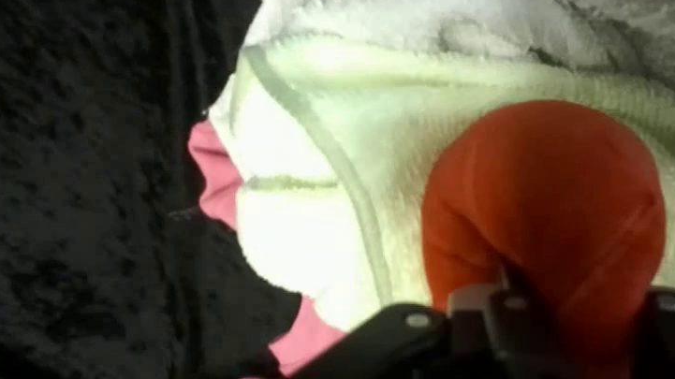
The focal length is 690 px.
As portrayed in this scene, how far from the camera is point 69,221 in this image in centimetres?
36.2

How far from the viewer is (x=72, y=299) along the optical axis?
15.18 inches

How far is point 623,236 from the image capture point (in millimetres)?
125

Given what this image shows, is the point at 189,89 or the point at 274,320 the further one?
the point at 274,320

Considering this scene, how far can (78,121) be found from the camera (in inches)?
13.07

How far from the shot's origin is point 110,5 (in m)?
0.300

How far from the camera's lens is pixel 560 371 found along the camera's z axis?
0.315 feet

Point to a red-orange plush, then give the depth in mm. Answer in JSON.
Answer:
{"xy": [547, 196], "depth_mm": 134}

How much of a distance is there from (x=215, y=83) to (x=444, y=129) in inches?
5.89

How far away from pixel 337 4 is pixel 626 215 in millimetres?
99

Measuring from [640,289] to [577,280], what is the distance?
0.042 feet

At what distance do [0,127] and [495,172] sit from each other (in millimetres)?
282

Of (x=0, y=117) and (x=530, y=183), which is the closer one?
(x=530, y=183)

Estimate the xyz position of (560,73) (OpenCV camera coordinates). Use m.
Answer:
(0.058, -0.030, 0.172)

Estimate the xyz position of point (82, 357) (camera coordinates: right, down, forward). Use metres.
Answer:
(-0.139, 0.093, 0.403)

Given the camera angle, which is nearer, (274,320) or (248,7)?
(248,7)

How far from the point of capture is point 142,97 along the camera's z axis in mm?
315

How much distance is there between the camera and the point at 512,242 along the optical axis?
13.4cm
